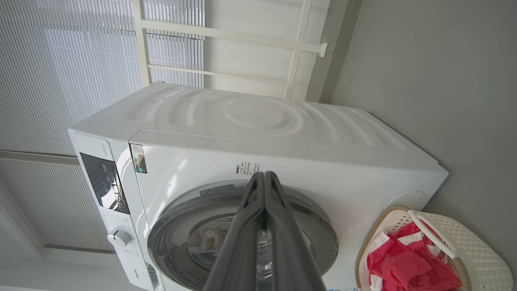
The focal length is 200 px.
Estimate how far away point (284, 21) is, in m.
1.066
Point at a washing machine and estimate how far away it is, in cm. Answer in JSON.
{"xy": [175, 146], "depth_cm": 38.4}
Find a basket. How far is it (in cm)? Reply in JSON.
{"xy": [474, 254], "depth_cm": 30.3}
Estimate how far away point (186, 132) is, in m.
0.430
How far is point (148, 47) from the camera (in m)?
1.091
